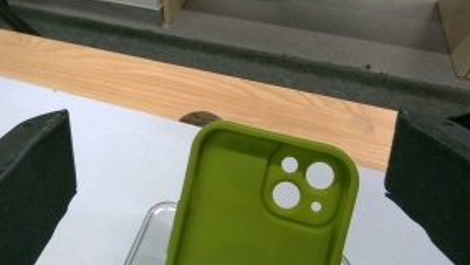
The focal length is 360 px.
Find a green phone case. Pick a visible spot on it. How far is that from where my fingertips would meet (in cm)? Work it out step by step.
Where the fingertips would meet: at (227, 123), depth: about 11.2 cm
Green phone case: at (255, 250), depth: about 16.8 cm
Forward = object depth - fingertip depth = 16.8 - 11.2 = 5.6 cm
Right of the fingertips: about 1.7 cm
Down from the fingertips: about 6.3 cm
Distance = sqrt(forward^2 + right^2 + down^2) = sqrt(5.6^2 + 1.7^2 + 6.3^2) = 8.6 cm
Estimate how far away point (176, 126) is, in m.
0.320
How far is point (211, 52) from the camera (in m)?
1.465
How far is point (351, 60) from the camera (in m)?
1.413
